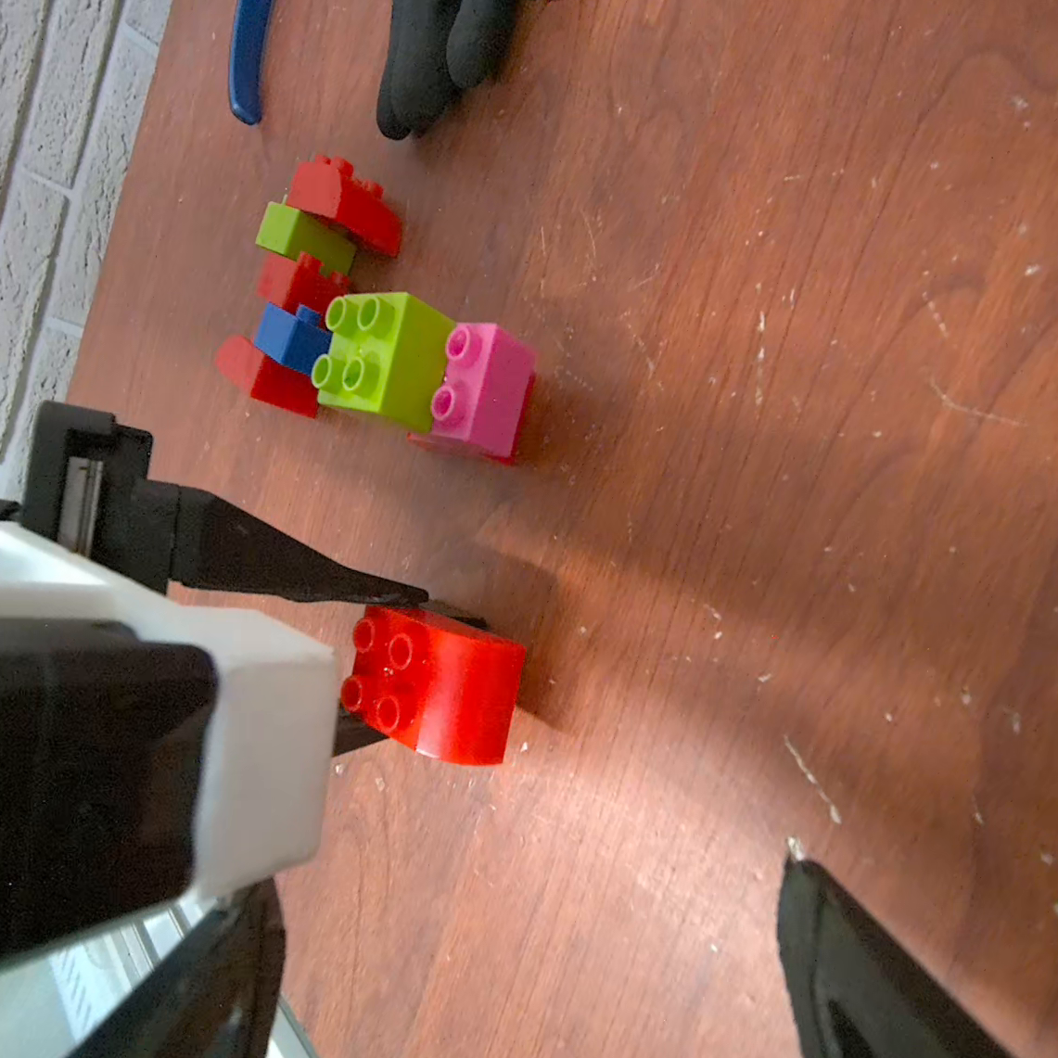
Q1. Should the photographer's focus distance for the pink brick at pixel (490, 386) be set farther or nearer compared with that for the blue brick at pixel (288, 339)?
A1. nearer

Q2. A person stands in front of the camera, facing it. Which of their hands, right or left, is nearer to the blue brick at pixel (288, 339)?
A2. right

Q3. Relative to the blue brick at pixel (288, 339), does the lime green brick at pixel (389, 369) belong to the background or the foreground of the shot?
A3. the foreground

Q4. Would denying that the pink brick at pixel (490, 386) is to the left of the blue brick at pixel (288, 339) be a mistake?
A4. no

